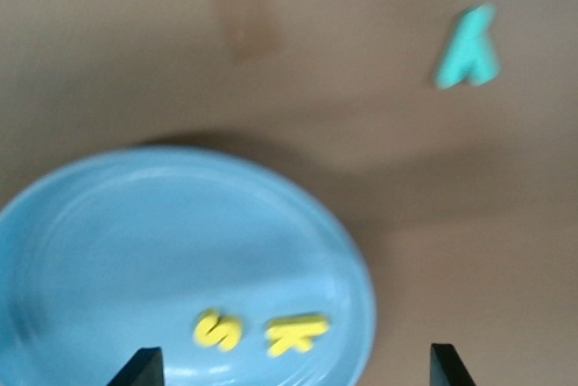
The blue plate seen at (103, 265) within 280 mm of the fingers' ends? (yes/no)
Yes
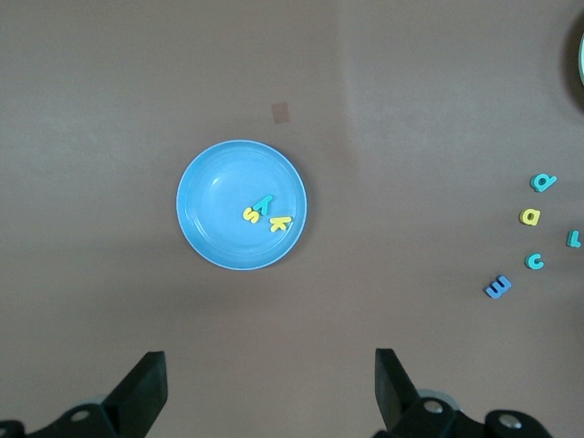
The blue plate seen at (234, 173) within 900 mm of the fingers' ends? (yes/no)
Yes
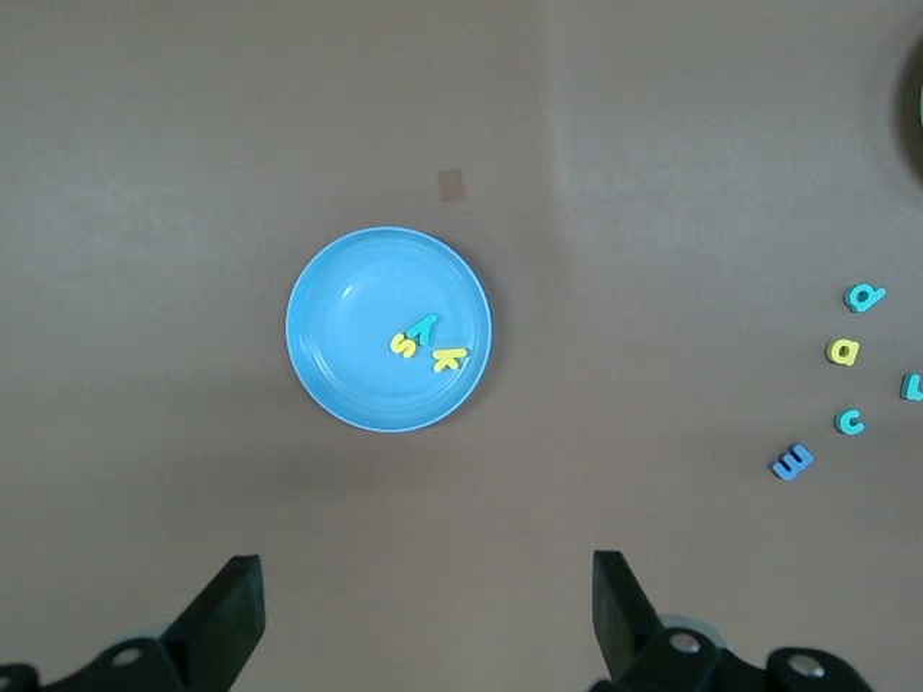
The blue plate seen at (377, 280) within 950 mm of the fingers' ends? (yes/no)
Yes
